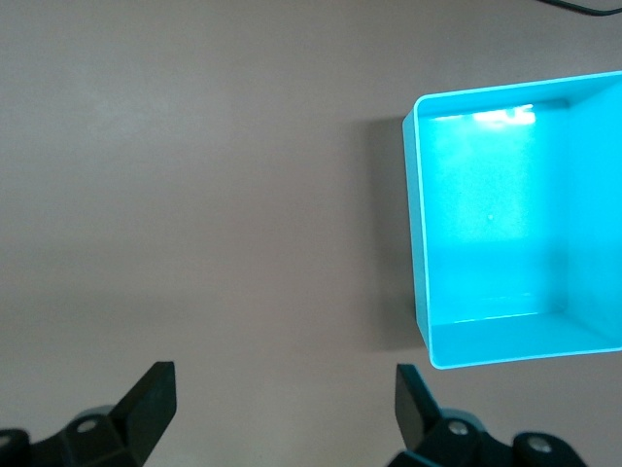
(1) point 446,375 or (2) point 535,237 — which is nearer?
(2) point 535,237

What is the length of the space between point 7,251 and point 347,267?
0.49m

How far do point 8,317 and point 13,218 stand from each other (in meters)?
0.15

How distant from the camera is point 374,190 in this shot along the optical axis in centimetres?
52.0

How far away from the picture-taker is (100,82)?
497mm

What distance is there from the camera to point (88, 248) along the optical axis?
0.54 meters

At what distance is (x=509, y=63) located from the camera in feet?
1.60

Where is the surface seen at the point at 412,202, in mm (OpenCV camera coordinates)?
(129, -42, 490)

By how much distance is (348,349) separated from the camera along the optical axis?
562 millimetres

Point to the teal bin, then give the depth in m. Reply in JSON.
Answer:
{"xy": [420, 243], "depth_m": 0.459}

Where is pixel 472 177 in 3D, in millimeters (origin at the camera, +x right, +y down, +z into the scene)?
(219, -79, 514)

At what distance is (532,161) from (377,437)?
0.47 meters

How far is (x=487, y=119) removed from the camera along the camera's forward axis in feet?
1.64

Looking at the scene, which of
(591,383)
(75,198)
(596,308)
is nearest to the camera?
(596,308)

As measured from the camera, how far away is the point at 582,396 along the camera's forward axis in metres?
0.57

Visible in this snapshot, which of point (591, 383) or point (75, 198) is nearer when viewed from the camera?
point (75, 198)

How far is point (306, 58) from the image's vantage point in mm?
490

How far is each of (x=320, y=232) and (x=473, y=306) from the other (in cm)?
25.0
